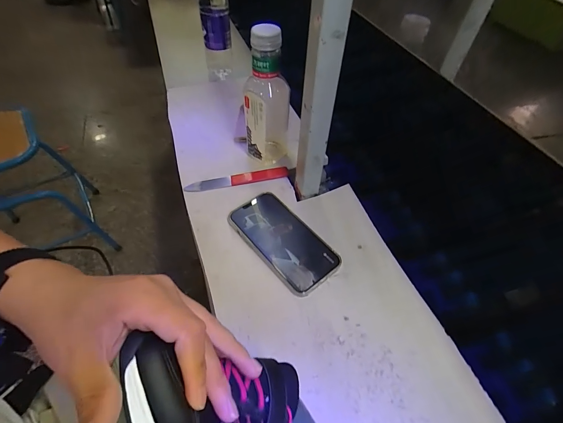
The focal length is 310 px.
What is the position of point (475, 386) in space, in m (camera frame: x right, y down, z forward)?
(0.205, 0.185, 0.331)

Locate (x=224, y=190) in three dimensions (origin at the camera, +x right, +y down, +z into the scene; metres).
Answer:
(-0.091, -0.034, 0.498)

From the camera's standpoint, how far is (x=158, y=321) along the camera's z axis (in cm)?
19.7

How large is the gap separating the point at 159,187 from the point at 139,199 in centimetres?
10.4

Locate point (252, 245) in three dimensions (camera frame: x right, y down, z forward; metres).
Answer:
(-0.039, 0.046, 0.426)

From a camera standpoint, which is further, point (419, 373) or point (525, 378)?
point (525, 378)

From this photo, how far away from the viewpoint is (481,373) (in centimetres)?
39.8

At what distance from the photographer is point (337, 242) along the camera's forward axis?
0.437m

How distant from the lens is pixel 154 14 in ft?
3.459

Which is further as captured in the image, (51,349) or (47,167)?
(47,167)

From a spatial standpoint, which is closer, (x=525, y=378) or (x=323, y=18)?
(x=323, y=18)

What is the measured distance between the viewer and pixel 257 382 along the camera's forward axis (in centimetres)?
23.7

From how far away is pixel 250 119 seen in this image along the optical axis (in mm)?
484

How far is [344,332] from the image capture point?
365 millimetres

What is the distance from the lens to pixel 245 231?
1.437ft

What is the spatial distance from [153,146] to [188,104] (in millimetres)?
1095

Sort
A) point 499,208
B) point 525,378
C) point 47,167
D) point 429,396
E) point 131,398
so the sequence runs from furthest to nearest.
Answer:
point 47,167, point 499,208, point 525,378, point 429,396, point 131,398

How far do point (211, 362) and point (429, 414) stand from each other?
0.245 meters

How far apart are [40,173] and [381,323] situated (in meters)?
1.675

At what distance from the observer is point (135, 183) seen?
150.8 cm

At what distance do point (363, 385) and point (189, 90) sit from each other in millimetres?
648

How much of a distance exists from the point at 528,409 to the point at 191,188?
535 mm

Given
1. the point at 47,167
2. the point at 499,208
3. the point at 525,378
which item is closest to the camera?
the point at 525,378
